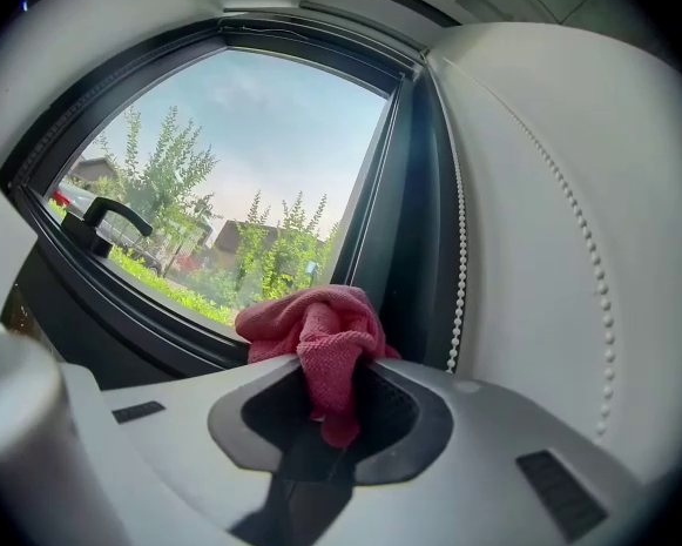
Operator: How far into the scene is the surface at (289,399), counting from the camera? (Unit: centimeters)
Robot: It's 7.4 cm away.
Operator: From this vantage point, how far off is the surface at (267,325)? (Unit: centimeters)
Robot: I'd say 11.9 cm.
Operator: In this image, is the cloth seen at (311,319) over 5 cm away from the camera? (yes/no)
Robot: Yes
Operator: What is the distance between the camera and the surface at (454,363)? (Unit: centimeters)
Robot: I'd say 10.0 cm.
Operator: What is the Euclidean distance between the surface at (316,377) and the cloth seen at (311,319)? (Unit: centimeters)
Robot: 3.3 cm or so.
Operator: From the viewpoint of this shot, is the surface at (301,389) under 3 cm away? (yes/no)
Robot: No
